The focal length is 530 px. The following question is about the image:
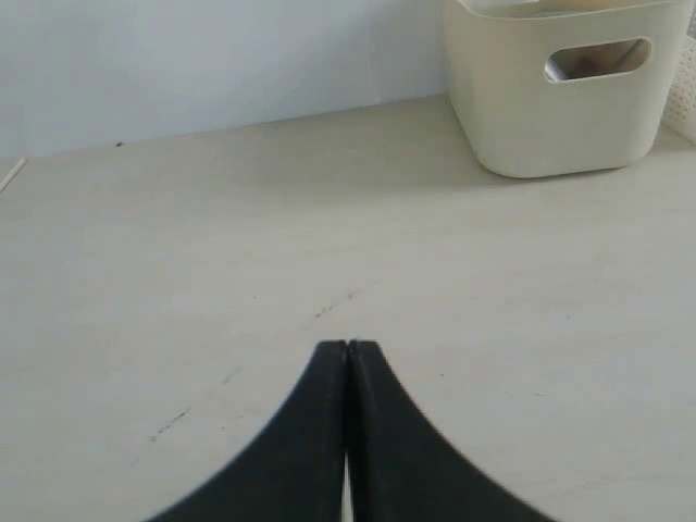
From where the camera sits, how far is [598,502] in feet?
0.819

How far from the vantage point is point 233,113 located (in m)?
0.653

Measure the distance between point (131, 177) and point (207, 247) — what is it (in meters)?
0.187

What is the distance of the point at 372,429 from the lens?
0.081 metres

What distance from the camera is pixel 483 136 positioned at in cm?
48.3

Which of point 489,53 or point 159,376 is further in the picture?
point 489,53

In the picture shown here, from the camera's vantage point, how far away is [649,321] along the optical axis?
13.08 inches

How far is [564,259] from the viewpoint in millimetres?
388

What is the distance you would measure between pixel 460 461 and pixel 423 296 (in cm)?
30.7

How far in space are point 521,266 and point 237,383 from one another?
213mm

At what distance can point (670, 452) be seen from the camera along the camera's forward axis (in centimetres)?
26.4

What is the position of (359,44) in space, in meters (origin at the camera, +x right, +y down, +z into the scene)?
(0.015, -0.220, 0.612)

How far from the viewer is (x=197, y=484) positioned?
285 mm

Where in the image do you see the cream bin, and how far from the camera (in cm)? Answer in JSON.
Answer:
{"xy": [555, 102], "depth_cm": 42.7}

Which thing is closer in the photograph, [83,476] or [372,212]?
[83,476]

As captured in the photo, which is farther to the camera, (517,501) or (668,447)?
(668,447)

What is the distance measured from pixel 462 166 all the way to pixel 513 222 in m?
0.101

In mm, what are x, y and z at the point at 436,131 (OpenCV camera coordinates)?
(98, -115, 583)
